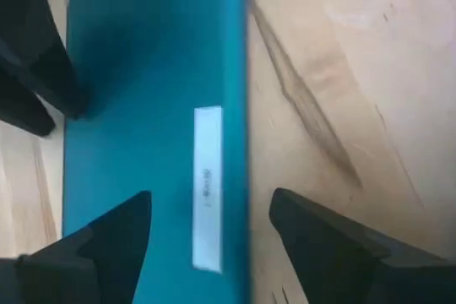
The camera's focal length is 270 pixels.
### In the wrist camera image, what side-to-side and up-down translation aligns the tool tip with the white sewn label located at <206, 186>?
3 mm left; 2 mm up

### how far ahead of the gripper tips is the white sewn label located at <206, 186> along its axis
8 mm

